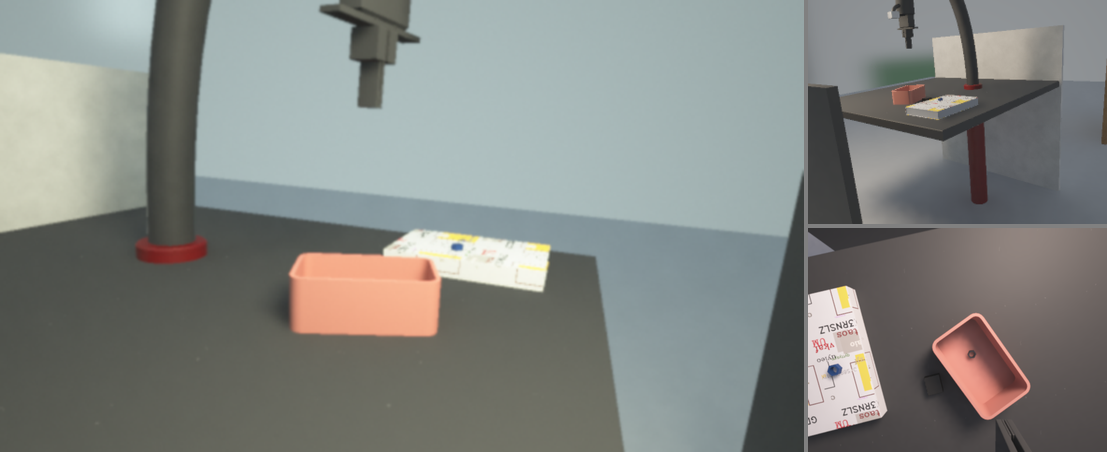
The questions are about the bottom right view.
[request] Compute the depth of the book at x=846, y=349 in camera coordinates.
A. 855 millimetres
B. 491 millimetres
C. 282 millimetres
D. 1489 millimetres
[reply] C. 282 millimetres
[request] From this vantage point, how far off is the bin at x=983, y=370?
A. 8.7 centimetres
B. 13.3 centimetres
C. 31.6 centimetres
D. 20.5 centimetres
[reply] C. 31.6 centimetres
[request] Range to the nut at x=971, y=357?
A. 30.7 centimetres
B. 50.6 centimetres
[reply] A. 30.7 centimetres
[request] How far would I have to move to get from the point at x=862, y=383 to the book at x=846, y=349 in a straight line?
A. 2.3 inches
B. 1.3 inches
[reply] A. 2.3 inches
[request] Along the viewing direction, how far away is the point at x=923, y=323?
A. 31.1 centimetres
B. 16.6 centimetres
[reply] A. 31.1 centimetres
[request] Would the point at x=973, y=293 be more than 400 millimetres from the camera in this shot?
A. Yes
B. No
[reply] B. No
